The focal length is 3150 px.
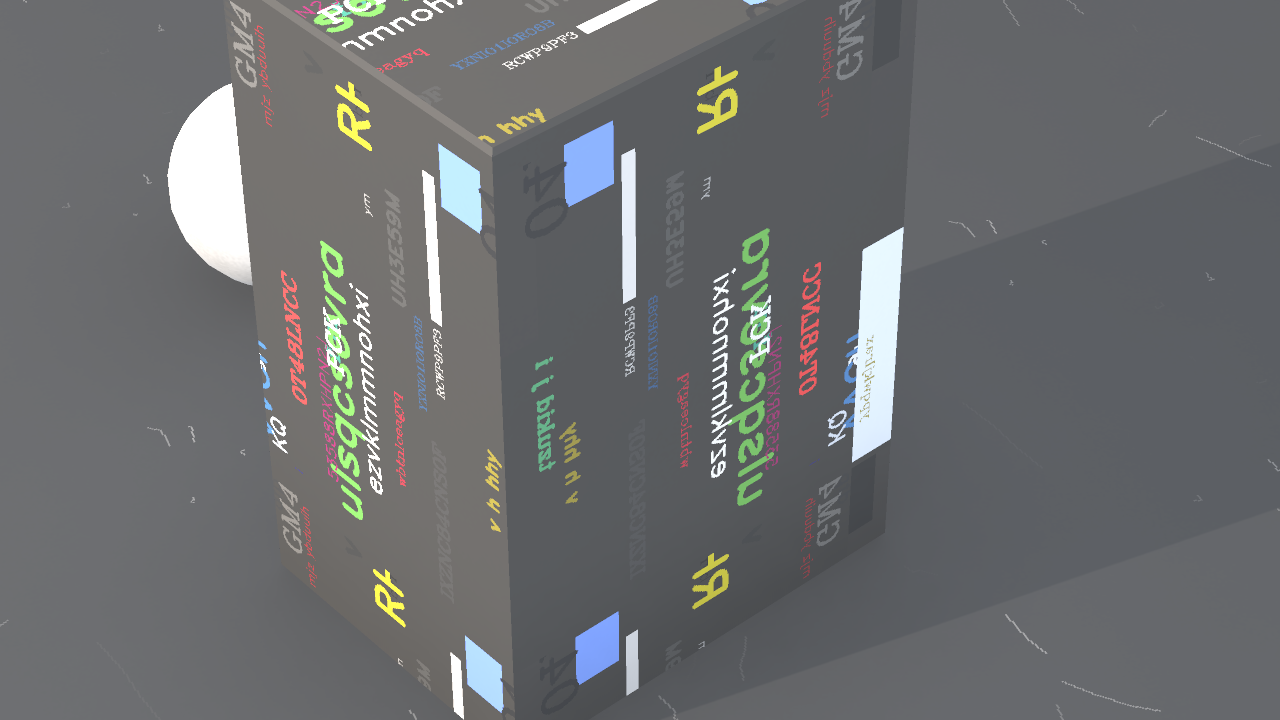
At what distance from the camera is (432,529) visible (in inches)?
19.11

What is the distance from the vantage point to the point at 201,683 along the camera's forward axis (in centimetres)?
51.4

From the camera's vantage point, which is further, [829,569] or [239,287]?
[239,287]

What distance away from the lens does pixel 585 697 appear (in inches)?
19.77

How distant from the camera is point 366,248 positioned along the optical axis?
18.21 inches

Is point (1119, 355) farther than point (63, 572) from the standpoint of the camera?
Yes

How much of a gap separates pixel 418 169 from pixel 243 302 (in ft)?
0.519

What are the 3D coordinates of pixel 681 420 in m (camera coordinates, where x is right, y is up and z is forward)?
(0.006, -0.009, 0.483)

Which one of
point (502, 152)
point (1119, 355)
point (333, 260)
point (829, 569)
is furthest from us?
point (1119, 355)

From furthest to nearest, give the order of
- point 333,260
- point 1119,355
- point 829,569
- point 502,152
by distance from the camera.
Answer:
point 1119,355 > point 829,569 > point 333,260 > point 502,152

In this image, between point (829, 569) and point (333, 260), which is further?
point (829, 569)

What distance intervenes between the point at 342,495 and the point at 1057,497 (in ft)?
0.420

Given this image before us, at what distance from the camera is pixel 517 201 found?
43.2 centimetres

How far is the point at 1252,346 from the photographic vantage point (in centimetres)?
58.1

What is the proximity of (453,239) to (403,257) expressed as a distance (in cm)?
1.6

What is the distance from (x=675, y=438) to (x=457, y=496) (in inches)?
1.40

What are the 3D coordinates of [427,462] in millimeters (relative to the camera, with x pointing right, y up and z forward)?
(-32, -16, 477)

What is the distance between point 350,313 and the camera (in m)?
0.475

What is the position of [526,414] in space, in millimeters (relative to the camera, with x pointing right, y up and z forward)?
(-16, -8, 456)

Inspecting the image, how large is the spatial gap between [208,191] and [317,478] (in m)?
0.084

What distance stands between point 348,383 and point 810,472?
8.0 centimetres

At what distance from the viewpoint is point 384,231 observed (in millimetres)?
456

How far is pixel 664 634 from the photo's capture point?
509mm
